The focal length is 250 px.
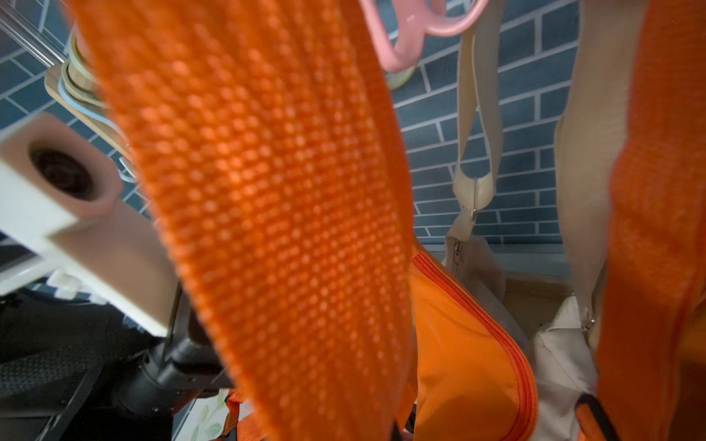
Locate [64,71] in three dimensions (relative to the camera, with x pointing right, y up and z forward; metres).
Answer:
(-0.307, 0.154, 0.261)

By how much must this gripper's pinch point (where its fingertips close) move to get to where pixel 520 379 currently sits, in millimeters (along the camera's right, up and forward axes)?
(104, -39, 63)

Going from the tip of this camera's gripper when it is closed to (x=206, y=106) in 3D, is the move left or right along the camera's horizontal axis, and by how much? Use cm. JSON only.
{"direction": "left", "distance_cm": 2.2}

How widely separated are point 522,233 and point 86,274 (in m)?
0.60

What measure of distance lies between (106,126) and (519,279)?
65.0 centimetres

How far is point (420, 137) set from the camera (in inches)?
16.32

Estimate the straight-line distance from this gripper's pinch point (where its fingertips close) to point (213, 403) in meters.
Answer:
0.05

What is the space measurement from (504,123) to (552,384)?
30.1 centimetres

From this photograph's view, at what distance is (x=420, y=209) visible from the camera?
1.802 feet

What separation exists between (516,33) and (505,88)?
5.7 cm

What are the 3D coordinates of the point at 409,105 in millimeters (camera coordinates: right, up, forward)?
(81, 174, 377)

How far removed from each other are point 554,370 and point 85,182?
0.34 meters

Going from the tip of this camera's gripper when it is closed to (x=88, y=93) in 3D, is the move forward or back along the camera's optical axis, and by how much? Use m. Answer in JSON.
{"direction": "forward", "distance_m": 0.176}

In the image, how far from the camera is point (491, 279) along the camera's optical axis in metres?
0.42

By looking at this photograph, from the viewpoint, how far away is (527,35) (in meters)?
0.27

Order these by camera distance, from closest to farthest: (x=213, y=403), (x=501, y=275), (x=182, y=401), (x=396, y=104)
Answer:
(x=213, y=403)
(x=182, y=401)
(x=396, y=104)
(x=501, y=275)

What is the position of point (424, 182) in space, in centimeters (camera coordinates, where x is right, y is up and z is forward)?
(13.3, 8.4, 48.5)

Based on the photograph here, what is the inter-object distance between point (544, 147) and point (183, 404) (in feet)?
1.57

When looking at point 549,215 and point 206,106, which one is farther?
point 549,215

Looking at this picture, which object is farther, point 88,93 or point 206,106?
point 88,93

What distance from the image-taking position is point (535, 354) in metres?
0.24

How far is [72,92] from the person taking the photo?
0.27m

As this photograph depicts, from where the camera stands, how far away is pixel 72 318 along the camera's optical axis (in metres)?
0.11

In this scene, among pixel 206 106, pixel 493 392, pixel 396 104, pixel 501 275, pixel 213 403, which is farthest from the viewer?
pixel 501 275

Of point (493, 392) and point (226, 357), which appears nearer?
point (226, 357)

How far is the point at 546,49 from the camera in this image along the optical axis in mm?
275

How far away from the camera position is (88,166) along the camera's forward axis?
0.269 feet
